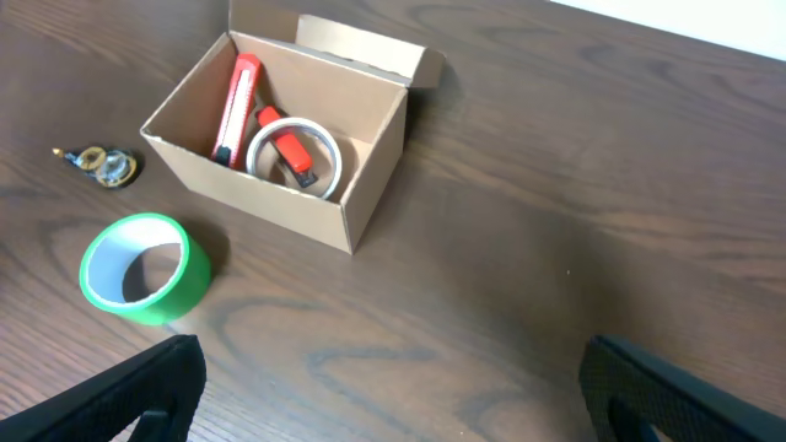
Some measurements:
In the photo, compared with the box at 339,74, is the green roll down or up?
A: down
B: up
A: down
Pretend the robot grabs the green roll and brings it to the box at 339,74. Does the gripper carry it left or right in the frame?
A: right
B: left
A: right
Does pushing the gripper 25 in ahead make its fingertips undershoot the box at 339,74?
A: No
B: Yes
A: No
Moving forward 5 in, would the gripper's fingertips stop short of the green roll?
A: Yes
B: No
A: Yes
